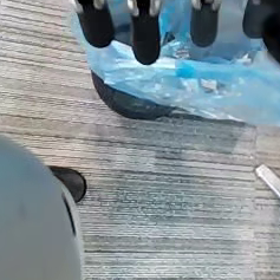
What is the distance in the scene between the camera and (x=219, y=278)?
594mm

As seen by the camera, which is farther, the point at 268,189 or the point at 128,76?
the point at 268,189

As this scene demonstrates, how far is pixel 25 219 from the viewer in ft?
0.457

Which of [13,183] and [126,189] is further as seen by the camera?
[126,189]

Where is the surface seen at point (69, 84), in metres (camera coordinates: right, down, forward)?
(-0.113, -0.092, 0.595)

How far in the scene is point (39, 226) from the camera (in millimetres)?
147

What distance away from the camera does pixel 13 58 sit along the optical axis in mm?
588

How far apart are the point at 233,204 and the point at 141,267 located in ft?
0.605

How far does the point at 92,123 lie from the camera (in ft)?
1.942

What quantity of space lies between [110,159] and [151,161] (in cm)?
6.8

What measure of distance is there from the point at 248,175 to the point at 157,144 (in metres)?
0.174

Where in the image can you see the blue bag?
[187,65]

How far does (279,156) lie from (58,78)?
410 millimetres

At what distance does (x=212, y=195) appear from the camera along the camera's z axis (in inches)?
23.98

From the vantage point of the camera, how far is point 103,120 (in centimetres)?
59.6

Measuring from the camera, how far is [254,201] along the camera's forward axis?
2.030 feet

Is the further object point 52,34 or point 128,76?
point 52,34

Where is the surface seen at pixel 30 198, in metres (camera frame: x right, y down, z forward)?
(-0.042, 0.023, 0.148)
